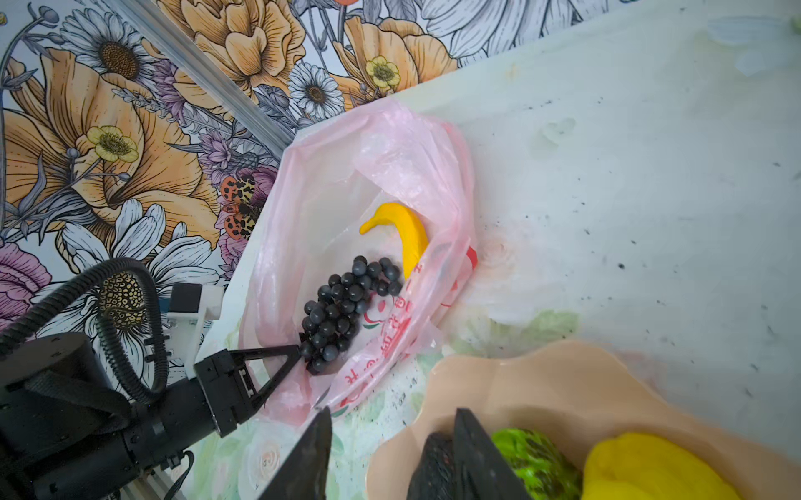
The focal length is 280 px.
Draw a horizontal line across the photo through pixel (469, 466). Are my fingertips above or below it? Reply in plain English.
In the photo, the fingertips are above pixel (469, 466).
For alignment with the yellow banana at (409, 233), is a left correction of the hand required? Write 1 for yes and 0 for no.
0
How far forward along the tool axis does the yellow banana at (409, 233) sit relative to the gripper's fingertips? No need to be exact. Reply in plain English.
The along-axis distance from the fingertips to the yellow banana at (409, 233) works out to 26 cm.
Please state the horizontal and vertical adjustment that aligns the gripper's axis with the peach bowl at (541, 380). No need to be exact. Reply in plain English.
To line the gripper up with the peach bowl at (541, 380) in its own frame, it should move 11 cm right and 7 cm down.
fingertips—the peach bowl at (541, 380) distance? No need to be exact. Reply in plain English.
Straight-line range from the fingertips to the peach bowl at (541, 380): 16 cm.
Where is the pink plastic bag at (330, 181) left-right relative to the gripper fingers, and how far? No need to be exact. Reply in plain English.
Centering the tool tip on the pink plastic bag at (330, 181) calls for a sideways translation of 8 cm left.
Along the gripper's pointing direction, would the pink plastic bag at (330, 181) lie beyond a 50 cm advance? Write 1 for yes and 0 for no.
0
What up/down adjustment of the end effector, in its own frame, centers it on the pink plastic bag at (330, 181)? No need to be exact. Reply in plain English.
Measured in the wrist cam image, the pink plastic bag at (330, 181)'s vertical distance from the end effector's aim line is 1 cm up.
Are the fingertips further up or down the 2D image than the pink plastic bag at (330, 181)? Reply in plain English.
The fingertips are further down in the 2D image.
